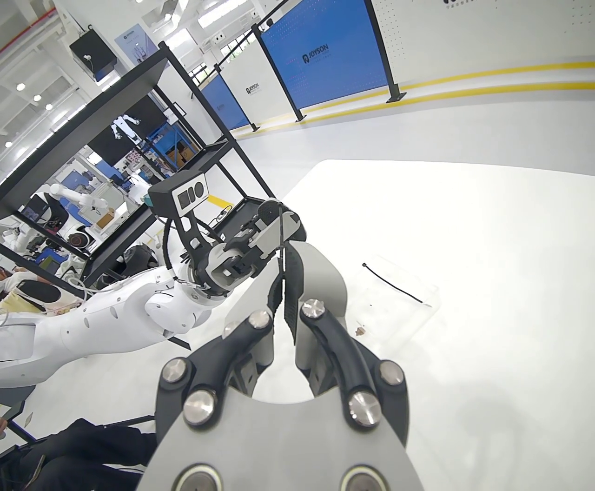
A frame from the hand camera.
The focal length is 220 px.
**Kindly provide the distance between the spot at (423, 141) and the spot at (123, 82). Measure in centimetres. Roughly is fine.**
177 centimeters.

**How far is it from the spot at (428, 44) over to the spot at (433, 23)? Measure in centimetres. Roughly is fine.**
16 centimeters.

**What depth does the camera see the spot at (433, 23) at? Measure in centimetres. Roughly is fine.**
156 centimeters.

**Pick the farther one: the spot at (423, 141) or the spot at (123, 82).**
The spot at (423, 141).

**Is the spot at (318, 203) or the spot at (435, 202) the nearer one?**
The spot at (435, 202).

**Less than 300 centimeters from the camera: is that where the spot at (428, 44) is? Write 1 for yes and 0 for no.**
1

